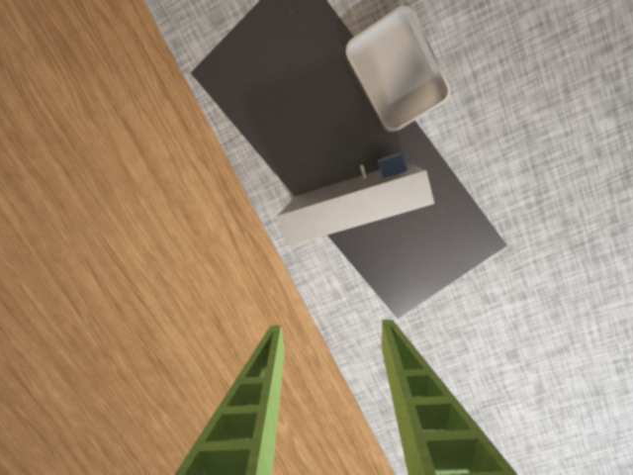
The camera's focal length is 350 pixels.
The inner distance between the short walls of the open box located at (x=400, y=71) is 5.1 inches.
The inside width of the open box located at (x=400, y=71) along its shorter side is 3.7 inches.
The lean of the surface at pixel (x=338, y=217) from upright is 90°.
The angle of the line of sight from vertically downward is 17°.
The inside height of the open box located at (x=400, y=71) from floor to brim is 1.2 inches.
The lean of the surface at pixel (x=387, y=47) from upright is 90°.
